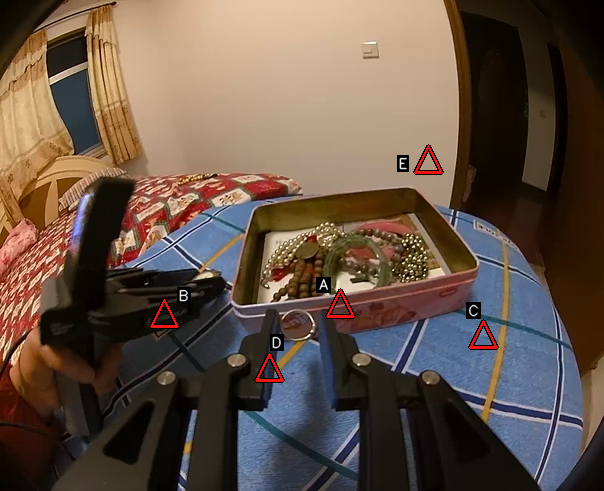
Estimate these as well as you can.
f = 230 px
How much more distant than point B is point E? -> Around 86.5 centimetres.
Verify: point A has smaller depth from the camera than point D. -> No.
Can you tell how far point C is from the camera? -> Around 14.0 centimetres.
